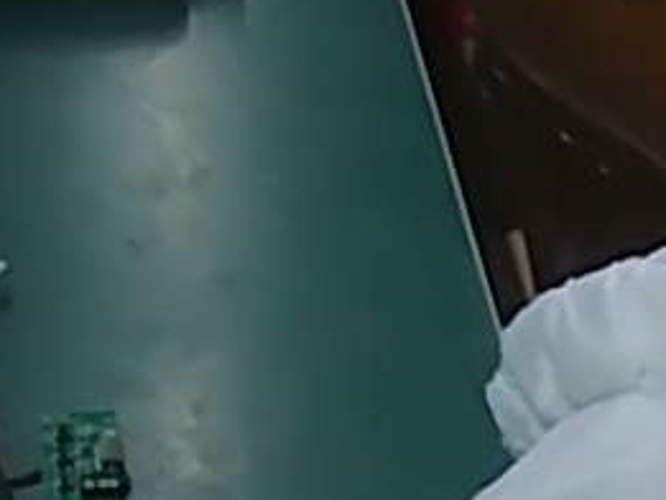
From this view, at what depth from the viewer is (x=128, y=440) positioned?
0.445 meters

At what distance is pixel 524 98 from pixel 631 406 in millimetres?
574

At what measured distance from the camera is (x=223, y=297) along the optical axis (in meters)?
0.499

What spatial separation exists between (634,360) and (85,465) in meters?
0.186

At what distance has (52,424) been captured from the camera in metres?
0.442

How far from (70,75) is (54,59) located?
0.022m

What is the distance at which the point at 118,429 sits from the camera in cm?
44.6

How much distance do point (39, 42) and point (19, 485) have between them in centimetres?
26.3

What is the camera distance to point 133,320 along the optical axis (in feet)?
1.612

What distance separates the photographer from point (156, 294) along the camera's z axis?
1.642 feet

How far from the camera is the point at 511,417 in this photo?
1.166 ft

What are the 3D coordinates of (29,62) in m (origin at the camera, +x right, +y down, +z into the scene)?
(-0.129, -0.080, 0.635)

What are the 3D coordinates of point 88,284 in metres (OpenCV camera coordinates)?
(-0.082, 0.012, 0.501)

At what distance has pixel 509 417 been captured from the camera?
356mm

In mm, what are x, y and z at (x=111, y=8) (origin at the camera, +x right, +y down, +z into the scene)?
(-98, -107, 660)

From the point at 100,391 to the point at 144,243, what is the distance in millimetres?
74

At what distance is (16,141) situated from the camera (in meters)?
0.562

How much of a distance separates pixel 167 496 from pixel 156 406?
0.105 ft
